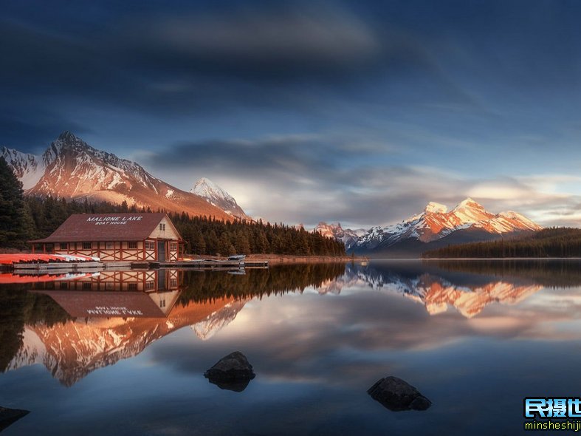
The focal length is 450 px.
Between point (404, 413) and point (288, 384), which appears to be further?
point (288, 384)

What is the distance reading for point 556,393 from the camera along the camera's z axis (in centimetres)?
973

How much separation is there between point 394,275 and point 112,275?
37.9 m

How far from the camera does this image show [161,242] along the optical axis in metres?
78.6

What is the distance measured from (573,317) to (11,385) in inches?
847

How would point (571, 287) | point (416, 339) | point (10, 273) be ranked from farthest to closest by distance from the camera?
point (10, 273) > point (571, 287) > point (416, 339)

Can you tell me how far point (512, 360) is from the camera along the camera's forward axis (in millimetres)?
12529

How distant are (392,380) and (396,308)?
50.7ft

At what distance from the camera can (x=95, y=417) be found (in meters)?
8.41

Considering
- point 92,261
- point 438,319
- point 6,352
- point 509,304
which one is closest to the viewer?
point 6,352

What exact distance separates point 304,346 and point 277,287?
22454 mm

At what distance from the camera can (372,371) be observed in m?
11.6

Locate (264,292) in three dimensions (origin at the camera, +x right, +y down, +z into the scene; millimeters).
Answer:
(-1833, 5262, 31837)

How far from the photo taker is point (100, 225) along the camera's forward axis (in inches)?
3030

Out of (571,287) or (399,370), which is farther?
(571,287)

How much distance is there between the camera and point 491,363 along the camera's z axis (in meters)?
12.3

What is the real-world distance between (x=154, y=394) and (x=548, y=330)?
14723 mm

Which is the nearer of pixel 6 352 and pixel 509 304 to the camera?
pixel 6 352

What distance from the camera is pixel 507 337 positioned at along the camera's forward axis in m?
15.9

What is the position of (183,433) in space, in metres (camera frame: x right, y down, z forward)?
(-1.84, 3.70, 7.71)

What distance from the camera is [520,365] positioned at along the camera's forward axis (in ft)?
39.5

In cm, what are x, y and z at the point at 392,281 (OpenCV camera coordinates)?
(1125, 700, 4992)

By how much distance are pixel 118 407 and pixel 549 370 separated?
33.9 ft
